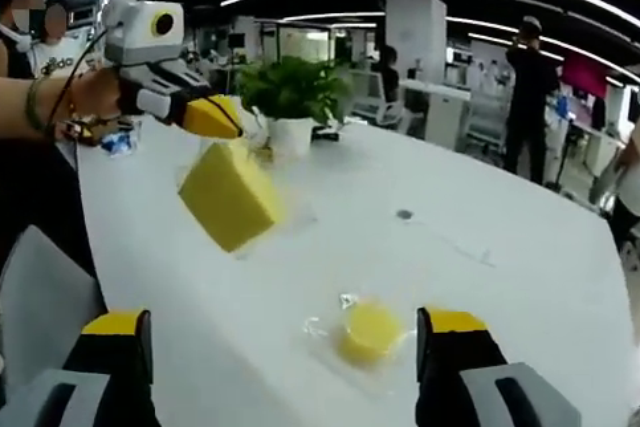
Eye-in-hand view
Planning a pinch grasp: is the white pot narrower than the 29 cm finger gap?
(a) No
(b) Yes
(b)
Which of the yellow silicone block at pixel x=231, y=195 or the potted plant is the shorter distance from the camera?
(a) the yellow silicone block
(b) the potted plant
(a)
